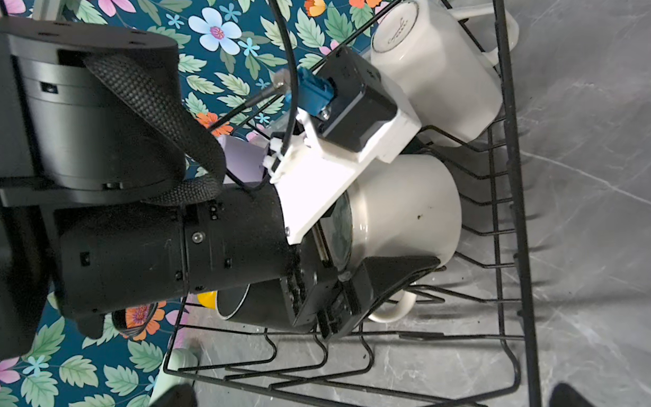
Between the black mug located at 241,303 and the plain white mug located at 401,215, the more distant from the lens is the black mug.
The white faceted mug located at 434,67 and the plain white mug located at 401,215 sit about 13 centimetres from each other.
The camera depth at the white faceted mug located at 434,67 is 28 centimetres.
A straight line from pixel 542,297 to the black mug located at 241,303 would be 27 centimetres long.
